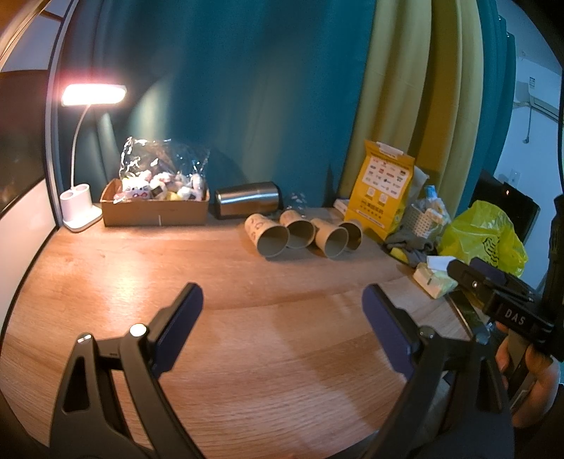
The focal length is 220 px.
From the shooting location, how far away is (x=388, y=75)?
0.50 metres

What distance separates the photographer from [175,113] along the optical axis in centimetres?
41.2

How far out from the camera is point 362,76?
0.51 m

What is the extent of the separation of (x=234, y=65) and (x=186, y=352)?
0.57m

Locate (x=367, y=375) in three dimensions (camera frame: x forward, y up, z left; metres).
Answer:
(0.239, -0.208, -0.123)

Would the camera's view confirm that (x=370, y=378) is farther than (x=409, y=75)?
No

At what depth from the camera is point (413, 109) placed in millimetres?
568

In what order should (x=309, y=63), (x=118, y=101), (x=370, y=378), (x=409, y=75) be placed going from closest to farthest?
(x=370, y=378), (x=118, y=101), (x=309, y=63), (x=409, y=75)

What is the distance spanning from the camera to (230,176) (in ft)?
1.92

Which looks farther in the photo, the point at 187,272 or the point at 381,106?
the point at 381,106

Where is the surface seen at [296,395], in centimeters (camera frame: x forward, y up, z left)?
(20.6, -20.3, -1.9)

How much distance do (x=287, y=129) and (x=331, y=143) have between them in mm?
155

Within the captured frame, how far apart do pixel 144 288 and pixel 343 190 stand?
0.67 m

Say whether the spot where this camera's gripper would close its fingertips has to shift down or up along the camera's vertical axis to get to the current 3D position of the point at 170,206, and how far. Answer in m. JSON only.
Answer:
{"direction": "up", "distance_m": 0.083}

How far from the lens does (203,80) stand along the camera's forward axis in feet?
1.29

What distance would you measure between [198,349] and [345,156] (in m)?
0.67

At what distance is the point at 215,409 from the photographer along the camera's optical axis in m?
0.17

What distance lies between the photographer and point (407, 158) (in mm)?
439

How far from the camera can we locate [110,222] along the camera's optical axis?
0.38 meters

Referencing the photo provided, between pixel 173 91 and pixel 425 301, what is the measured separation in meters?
0.74

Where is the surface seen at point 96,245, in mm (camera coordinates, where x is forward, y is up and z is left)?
(321, -35, 377)

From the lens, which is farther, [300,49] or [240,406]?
[300,49]

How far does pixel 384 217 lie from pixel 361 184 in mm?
116

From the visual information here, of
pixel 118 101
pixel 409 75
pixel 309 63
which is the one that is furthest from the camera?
pixel 409 75

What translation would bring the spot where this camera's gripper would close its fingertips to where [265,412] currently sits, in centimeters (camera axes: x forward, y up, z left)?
(5.0, -17.3, 1.8)

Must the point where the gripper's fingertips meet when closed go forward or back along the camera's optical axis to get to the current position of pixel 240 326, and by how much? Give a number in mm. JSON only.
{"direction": "forward", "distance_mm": 153}

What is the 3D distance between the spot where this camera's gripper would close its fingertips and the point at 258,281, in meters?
0.25
